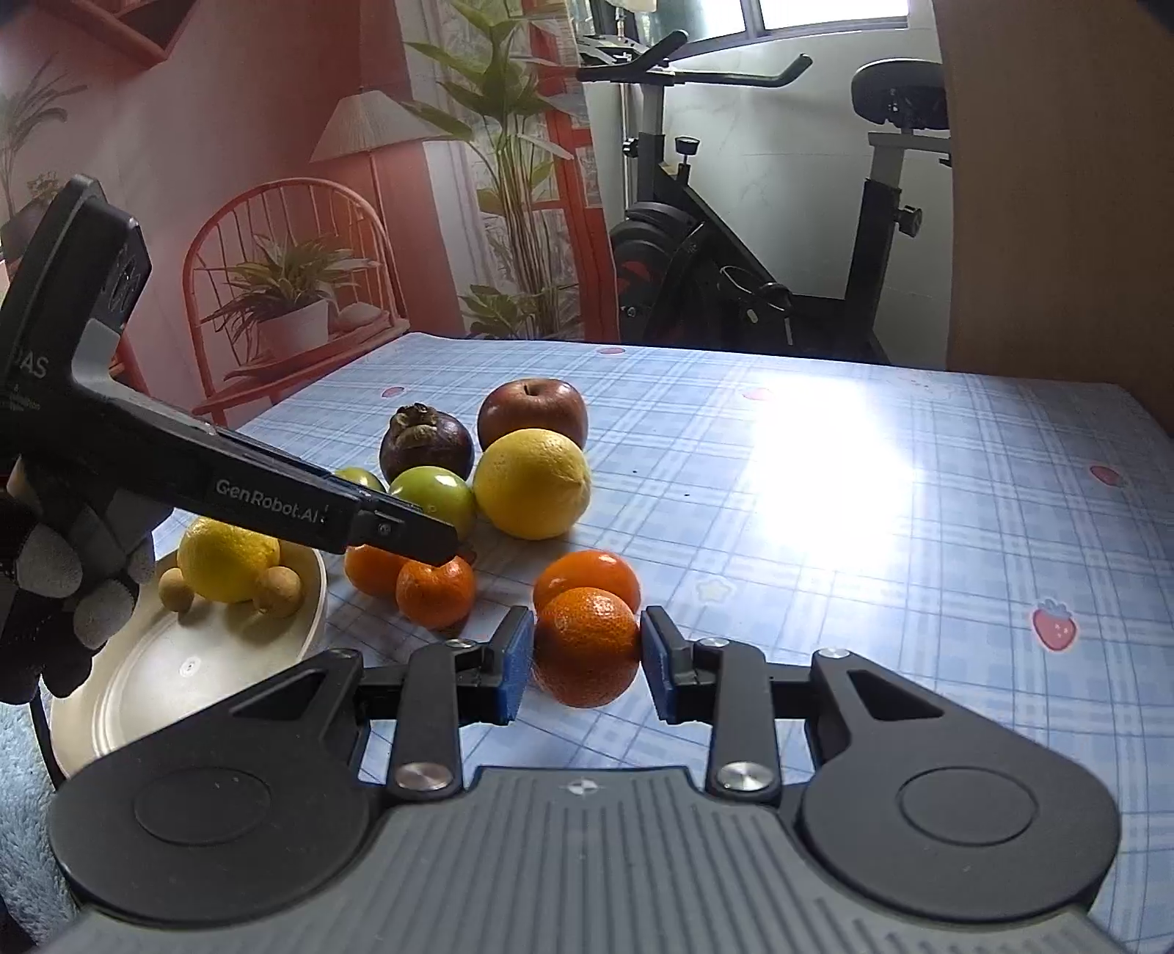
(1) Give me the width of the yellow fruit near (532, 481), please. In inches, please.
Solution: 2.3 in
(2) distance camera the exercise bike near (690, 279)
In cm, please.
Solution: 115.1 cm
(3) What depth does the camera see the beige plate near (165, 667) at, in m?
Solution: 0.229 m
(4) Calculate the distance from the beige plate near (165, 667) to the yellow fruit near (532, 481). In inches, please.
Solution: 9.3 in
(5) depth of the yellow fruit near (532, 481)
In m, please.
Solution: 0.258 m
